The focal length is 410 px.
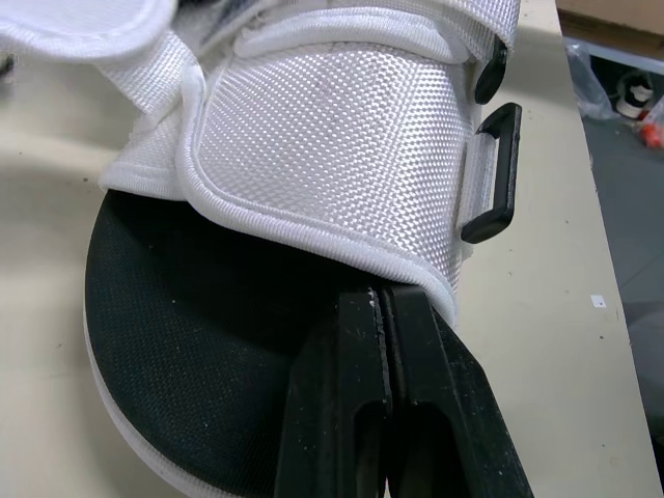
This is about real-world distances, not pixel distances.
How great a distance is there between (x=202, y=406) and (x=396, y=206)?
59mm

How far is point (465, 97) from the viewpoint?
10.4 cm

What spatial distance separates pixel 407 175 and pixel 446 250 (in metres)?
0.019

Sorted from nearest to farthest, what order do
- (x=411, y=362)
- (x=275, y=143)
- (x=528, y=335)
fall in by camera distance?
(x=411, y=362), (x=275, y=143), (x=528, y=335)

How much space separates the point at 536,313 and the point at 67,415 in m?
0.136

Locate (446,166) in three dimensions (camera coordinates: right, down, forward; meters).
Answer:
(0.027, -0.019, 0.096)

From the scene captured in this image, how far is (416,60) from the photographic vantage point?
0.311 ft

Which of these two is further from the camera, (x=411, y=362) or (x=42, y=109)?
(x=42, y=109)

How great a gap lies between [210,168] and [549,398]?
0.111 meters

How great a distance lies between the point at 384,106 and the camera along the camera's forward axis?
90mm

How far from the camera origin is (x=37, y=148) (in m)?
0.149

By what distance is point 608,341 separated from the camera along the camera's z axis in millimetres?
132

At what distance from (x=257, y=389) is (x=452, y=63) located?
0.089 meters

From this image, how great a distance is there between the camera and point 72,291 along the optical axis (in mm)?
116

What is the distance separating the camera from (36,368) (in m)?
0.102

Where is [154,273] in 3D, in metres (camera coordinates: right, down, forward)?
(-0.045, 0.006, 0.103)

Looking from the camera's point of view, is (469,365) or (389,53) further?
(389,53)

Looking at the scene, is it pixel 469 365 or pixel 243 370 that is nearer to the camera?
pixel 469 365

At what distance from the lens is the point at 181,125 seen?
10.3 centimetres

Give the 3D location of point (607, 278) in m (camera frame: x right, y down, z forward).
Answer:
(0.100, 0.011, 0.147)

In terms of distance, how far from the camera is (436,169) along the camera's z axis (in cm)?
9.2

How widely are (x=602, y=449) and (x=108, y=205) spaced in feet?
0.493

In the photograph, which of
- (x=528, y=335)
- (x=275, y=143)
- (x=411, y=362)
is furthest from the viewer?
(x=528, y=335)
